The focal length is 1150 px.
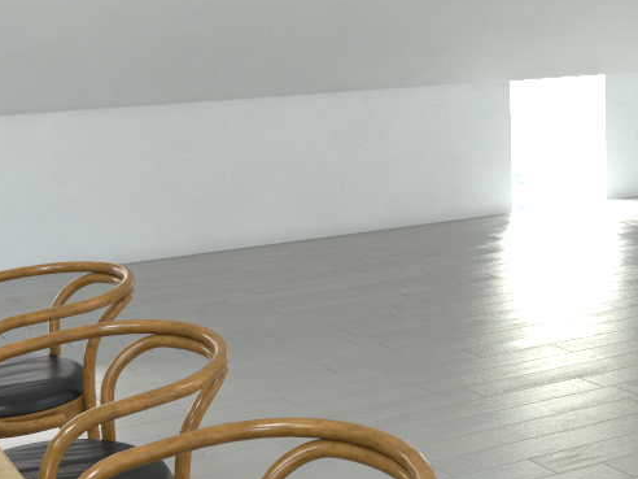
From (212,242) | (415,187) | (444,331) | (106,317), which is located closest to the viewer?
(106,317)

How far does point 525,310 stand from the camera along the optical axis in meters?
5.48

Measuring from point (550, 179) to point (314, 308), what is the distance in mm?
16471

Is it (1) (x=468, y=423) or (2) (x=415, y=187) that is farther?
(2) (x=415, y=187)

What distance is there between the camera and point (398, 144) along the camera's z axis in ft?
24.6

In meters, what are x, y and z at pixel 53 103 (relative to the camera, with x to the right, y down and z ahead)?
(-1.46, -0.74, 6.23)

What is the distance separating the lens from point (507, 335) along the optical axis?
508 centimetres

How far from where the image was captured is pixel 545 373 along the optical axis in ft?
15.0

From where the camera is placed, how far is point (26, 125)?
20.5 feet

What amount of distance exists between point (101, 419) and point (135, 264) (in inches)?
181

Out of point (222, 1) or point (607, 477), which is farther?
point (222, 1)

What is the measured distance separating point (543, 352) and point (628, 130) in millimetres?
4070

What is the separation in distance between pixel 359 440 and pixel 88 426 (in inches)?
20.1

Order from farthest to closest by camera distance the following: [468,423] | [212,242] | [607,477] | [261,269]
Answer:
1. [212,242]
2. [261,269]
3. [468,423]
4. [607,477]

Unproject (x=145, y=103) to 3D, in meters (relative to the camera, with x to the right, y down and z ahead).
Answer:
(-1.00, -0.78, 6.55)

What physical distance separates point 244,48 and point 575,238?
92.0 inches

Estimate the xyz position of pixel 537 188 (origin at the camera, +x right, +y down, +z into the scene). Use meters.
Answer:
(3.99, -0.95, 21.50)

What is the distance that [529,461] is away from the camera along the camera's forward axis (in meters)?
3.71

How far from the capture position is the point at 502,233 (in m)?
7.33

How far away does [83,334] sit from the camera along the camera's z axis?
2.58m

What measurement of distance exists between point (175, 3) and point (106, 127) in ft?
3.43

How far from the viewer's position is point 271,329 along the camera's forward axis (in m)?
5.23

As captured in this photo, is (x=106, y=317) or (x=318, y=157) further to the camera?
(x=318, y=157)
